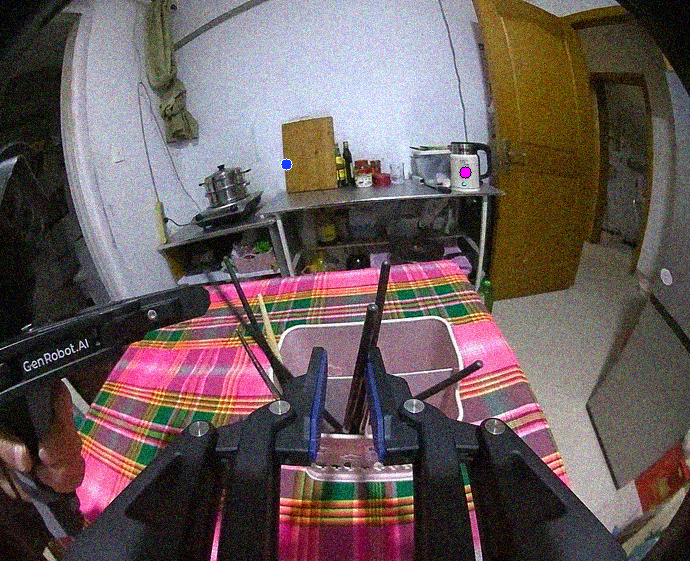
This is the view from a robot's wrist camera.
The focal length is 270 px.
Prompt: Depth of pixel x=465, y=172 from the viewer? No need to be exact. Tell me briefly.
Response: Roughly 1.04 metres.

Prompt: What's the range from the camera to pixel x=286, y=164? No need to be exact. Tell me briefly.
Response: Close to 1.45 metres.

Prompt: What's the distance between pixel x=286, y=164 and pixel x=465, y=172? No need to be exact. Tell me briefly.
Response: About 1.02 metres, straight-line.

